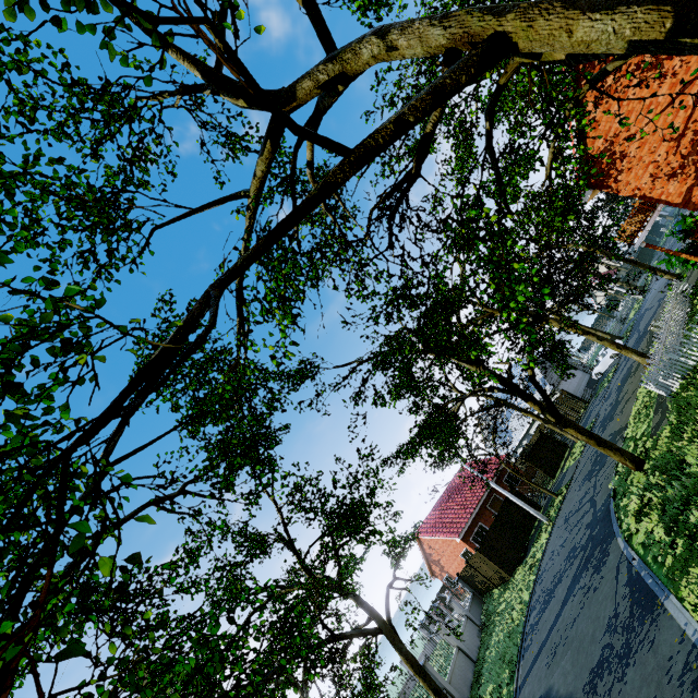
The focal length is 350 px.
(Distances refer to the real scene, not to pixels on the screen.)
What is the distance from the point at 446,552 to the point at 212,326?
116 feet

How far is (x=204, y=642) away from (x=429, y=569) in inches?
1507

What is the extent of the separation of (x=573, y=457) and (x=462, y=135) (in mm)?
24074

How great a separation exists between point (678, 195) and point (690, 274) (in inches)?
515

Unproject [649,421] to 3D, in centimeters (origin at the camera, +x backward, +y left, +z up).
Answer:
(-1522, -1310, -316)

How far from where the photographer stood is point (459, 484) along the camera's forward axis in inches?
1442

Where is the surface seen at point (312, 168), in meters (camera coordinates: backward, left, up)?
(-8.98, 0.94, 4.64)

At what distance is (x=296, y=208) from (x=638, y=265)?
3409 cm

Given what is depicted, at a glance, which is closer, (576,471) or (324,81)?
(324,81)

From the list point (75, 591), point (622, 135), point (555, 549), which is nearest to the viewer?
point (75, 591)

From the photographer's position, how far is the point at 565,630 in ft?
38.3

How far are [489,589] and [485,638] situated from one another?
17.1 ft

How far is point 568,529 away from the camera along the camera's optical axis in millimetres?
17734

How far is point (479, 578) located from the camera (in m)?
25.5

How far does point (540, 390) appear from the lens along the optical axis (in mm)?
14289

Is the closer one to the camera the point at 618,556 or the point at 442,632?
the point at 618,556

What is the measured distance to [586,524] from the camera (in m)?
15.8

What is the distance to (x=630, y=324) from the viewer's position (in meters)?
38.2

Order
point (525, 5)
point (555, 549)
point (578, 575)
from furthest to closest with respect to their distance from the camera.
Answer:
point (555, 549) > point (578, 575) > point (525, 5)

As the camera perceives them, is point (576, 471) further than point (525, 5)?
Yes

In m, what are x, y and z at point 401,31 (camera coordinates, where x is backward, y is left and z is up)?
(-4.62, -0.70, 4.21)

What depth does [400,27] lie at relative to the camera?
4633 mm

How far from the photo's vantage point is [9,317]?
253cm
